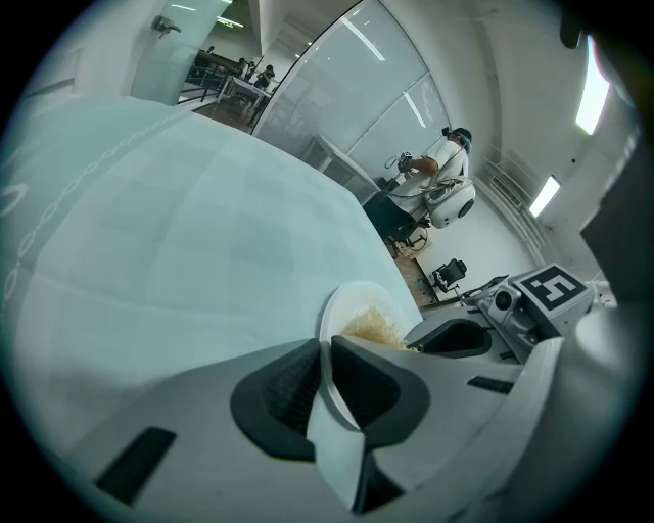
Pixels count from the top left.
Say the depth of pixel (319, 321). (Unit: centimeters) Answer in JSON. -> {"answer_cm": 13}
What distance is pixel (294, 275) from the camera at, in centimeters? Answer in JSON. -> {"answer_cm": 14}
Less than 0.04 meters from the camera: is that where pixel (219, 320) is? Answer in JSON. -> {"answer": false}
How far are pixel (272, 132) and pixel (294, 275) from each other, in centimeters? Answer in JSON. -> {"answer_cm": 178}
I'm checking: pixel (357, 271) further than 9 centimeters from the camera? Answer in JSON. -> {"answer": true}
